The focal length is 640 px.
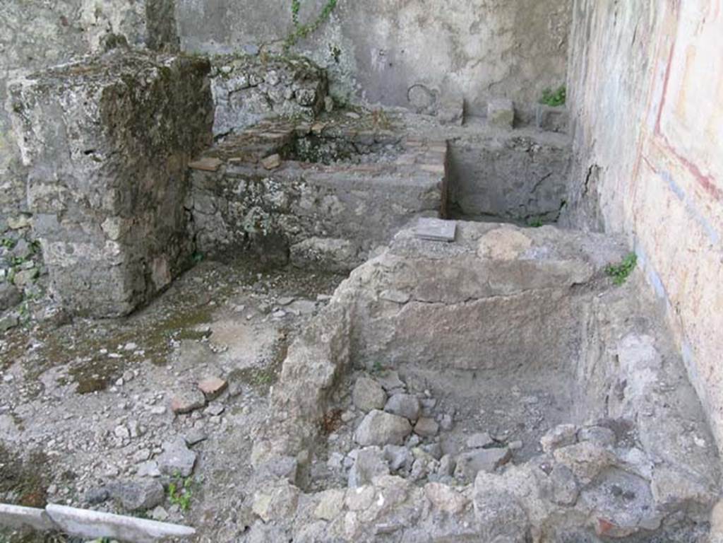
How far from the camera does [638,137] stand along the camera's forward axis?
2863mm

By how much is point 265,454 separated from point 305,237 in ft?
8.14

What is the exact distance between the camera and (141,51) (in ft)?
13.8

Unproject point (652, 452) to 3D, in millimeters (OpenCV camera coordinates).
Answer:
(804, 499, 1771)

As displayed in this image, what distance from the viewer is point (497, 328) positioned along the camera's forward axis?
2.82 meters

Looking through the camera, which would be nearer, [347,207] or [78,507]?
[78,507]

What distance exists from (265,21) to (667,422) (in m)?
5.78

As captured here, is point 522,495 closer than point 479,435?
Yes

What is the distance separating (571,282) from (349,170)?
2098mm

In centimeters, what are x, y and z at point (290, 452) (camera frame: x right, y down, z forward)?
(-24, 61, 217)

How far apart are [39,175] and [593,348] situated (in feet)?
10.1

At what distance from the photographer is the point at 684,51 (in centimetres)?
234

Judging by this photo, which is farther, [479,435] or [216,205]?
[216,205]

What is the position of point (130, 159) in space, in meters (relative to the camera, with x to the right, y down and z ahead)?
(-1.36, -0.66, 3.77)

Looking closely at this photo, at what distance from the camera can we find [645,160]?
2674 millimetres

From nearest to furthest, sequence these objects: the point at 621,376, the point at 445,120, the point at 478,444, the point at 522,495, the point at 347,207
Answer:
the point at 522,495
the point at 621,376
the point at 478,444
the point at 347,207
the point at 445,120

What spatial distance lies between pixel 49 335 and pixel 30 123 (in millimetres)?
1217

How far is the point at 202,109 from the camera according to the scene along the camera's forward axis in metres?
4.62

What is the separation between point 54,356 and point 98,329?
0.31 metres

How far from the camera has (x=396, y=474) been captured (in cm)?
222

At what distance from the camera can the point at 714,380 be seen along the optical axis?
5.88ft

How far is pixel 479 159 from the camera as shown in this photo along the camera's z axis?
536 cm

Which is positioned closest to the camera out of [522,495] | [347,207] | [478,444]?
[522,495]
